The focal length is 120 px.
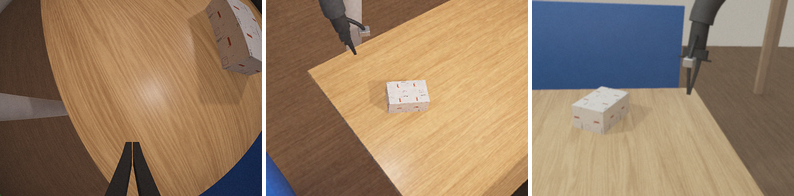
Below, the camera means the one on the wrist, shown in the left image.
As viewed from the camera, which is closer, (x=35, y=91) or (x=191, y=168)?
(x=191, y=168)

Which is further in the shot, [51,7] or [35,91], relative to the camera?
[35,91]

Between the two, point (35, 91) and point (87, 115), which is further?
point (35, 91)

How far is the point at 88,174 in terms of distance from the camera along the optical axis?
3.340ft

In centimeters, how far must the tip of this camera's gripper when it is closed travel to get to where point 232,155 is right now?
20.3

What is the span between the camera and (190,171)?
5.61 inches

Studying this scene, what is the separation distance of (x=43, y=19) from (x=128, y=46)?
0.208 m

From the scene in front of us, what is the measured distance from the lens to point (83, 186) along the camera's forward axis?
1003 mm

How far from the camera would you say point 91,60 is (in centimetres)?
15.5

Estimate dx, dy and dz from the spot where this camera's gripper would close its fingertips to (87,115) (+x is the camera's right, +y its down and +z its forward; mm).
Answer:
(-59, -19, 52)

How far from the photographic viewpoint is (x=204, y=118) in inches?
5.88

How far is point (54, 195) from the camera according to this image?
3.188ft

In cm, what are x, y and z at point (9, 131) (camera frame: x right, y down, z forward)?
(-181.2, 49.7, 103.7)

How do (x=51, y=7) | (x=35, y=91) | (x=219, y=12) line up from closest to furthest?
(x=219, y=12) < (x=51, y=7) < (x=35, y=91)

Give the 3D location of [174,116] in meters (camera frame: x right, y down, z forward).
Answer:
(0.059, 0.025, 0.150)

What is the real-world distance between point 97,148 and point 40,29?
1.955 meters

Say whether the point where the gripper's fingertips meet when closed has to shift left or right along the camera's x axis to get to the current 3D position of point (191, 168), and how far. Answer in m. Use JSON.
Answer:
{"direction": "right", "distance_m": 0.092}

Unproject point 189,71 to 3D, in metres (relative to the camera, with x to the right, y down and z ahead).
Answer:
(0.085, -0.040, 0.155)

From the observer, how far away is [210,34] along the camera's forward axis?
162 mm

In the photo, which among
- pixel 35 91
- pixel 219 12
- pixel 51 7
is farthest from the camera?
pixel 35 91

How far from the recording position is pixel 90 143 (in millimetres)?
146

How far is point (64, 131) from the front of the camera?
3.467 ft

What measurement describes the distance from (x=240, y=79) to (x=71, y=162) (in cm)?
143.0

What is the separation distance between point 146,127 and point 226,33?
0.658ft

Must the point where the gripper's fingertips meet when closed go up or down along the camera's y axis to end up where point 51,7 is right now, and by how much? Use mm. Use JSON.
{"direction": "up", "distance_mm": 249}

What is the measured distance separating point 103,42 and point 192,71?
0.453 ft
